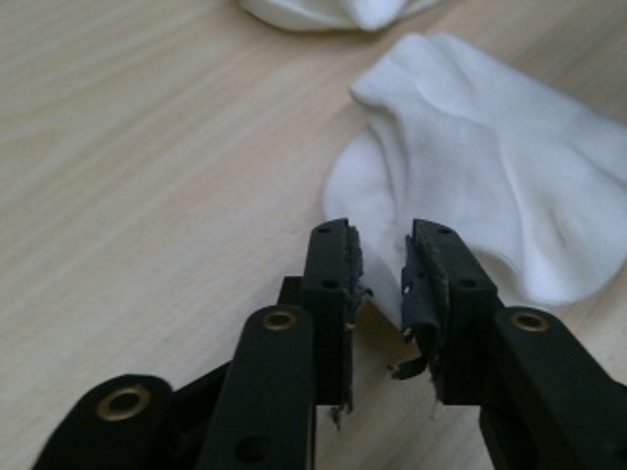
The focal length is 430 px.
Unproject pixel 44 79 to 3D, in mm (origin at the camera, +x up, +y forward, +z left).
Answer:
(59, 167, 101)

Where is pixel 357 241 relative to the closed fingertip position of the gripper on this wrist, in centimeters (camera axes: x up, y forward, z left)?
(0.5, -1.6, 0.9)

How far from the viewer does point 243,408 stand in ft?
0.177

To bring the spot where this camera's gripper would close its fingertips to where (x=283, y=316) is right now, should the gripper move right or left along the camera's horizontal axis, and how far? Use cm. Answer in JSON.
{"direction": "left", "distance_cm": 2.4}

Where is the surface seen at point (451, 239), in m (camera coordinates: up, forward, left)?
(-0.001, 0.087, -0.029)

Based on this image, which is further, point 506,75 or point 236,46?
point 236,46

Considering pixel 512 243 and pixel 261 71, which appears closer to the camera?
pixel 512 243

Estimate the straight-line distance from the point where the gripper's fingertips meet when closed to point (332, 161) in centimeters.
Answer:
4.5

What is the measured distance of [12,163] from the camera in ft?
0.483

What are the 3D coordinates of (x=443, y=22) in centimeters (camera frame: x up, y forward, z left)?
(9.0, 17.5, -5.5)

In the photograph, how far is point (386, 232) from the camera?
0.340 feet

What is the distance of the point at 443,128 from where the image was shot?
0.106 m

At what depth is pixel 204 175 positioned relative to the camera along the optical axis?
0.142 meters

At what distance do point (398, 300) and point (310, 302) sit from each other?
26mm

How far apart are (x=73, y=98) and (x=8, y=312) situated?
0.267ft

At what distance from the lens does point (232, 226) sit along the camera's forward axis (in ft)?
0.433

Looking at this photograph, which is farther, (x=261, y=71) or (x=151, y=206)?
(x=261, y=71)

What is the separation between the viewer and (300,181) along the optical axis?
0.456 ft

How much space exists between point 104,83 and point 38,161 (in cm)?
3.9

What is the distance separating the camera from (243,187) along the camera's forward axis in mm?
139

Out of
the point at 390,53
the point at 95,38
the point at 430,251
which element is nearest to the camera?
the point at 430,251

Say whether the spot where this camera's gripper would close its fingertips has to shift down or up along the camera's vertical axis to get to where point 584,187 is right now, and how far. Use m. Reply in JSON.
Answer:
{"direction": "up", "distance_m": 0.020}

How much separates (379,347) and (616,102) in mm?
132

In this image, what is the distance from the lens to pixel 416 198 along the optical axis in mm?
104

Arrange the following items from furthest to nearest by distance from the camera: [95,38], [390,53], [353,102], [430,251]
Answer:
[95,38] → [353,102] → [390,53] → [430,251]

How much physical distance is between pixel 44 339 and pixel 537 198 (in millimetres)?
137

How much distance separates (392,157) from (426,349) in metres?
0.055
